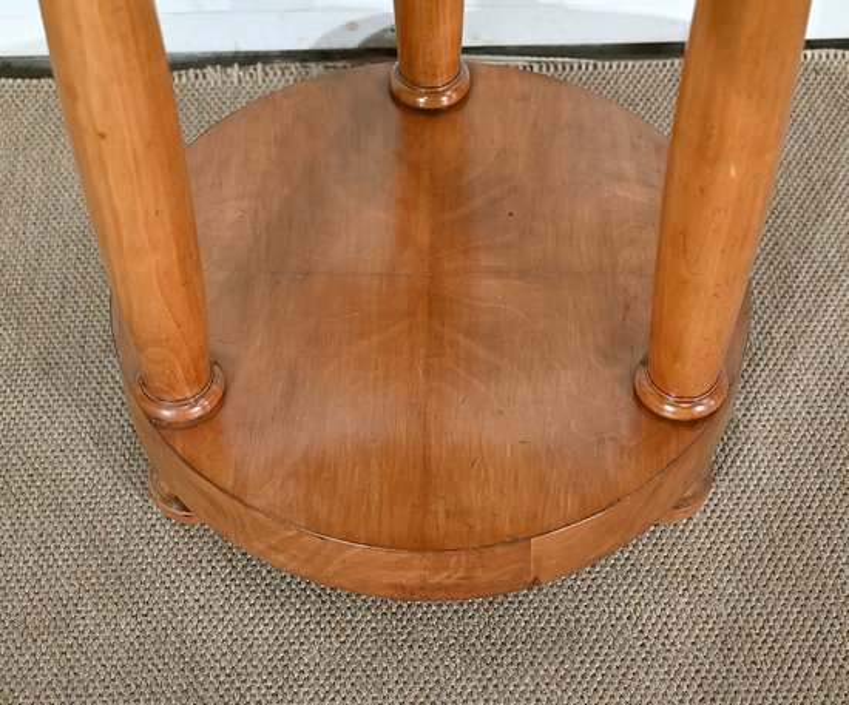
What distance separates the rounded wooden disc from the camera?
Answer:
1.55m
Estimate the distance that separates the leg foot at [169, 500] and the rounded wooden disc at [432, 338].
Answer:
0.25m
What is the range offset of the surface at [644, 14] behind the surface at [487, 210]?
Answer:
0.40m
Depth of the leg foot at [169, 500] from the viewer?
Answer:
1.61m
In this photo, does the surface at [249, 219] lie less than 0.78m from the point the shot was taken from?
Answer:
No
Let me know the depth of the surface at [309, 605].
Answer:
1.60m
